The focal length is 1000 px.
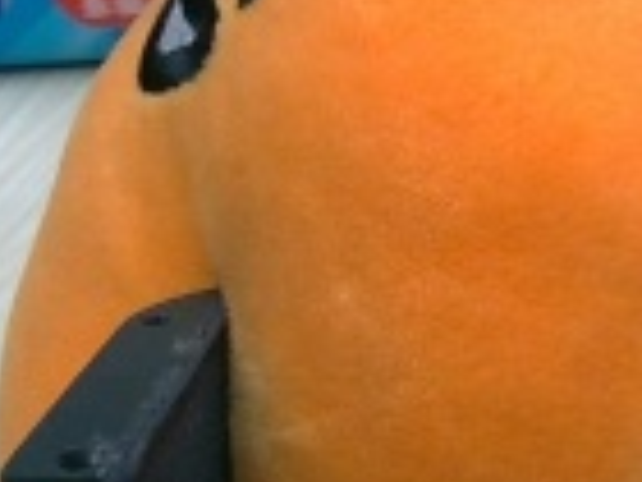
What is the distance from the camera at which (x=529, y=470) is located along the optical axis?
0.224ft

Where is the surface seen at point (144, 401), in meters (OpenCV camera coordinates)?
(-0.012, 0.011, 0.070)

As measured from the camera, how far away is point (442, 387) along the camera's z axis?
0.070 m

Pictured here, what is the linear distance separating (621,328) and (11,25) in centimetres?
26.4

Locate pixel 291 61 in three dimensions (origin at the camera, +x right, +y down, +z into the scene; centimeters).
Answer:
(-0.2, -1.4, 7.8)

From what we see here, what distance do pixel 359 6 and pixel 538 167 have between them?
19 mm

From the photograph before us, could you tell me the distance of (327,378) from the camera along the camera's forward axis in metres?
0.073

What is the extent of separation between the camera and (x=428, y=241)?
7.0 cm

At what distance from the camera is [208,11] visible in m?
0.088

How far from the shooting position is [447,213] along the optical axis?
7.0 cm

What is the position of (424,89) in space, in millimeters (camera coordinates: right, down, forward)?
(8, -11, 72)

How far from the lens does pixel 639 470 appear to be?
67 mm

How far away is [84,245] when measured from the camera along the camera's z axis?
0.327 feet

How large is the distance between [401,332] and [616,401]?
16 mm

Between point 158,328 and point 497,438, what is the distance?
0.029m

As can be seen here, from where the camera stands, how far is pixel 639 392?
0.221ft
